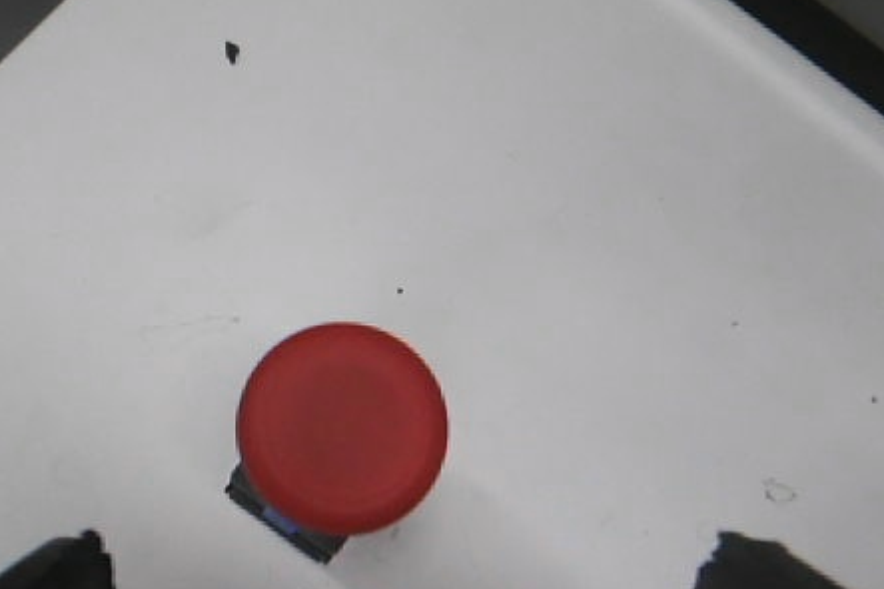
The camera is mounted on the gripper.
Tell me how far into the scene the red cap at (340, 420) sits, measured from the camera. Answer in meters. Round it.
0.18

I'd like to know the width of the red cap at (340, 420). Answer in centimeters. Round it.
4

